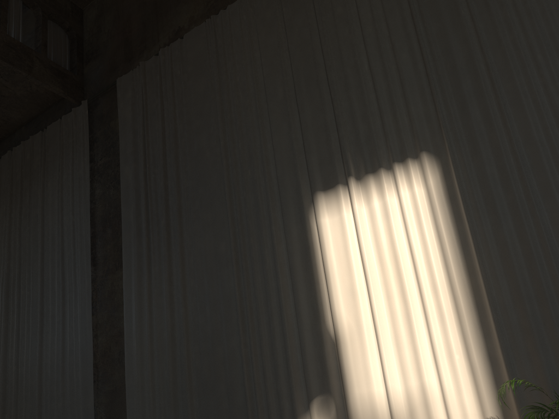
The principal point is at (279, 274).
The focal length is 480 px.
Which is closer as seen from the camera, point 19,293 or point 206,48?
point 206,48

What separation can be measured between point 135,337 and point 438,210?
5521 millimetres

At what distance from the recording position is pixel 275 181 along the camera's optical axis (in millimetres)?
7582

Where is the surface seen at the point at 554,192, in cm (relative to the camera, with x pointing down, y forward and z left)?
(-92, 537, -308)

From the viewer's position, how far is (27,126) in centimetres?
1228

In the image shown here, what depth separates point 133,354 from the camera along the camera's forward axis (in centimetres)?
851

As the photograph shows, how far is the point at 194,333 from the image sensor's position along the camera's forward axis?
25.7ft

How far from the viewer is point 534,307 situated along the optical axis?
5283 mm

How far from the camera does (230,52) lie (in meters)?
8.52

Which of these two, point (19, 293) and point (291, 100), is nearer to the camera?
point (291, 100)

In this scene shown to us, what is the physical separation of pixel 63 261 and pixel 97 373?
2618 millimetres

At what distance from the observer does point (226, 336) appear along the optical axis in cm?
746

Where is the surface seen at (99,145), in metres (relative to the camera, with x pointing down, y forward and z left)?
(-2.81, 10.46, 3.93)

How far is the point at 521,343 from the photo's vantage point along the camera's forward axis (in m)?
5.31

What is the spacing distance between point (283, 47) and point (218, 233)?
3263 millimetres

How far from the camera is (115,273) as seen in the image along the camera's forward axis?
9403mm

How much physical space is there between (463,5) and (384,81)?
134 centimetres

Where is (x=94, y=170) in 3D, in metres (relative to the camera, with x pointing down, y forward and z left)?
(-2.25, 10.39, 4.02)

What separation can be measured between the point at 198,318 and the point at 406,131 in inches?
168

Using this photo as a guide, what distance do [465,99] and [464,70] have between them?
0.42m

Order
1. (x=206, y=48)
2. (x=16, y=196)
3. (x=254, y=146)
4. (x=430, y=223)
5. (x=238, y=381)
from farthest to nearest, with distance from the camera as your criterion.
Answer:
(x=16, y=196), (x=206, y=48), (x=254, y=146), (x=238, y=381), (x=430, y=223)

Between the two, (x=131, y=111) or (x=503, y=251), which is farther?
(x=131, y=111)

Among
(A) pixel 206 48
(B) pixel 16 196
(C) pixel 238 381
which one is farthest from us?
(B) pixel 16 196
